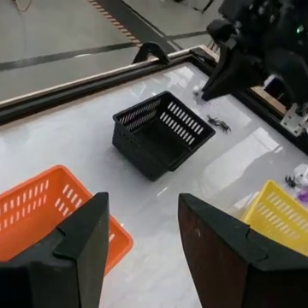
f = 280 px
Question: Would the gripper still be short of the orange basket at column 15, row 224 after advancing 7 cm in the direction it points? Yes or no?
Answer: yes

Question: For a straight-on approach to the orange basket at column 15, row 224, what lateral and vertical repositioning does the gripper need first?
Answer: 11.8 cm left, then 10.7 cm down

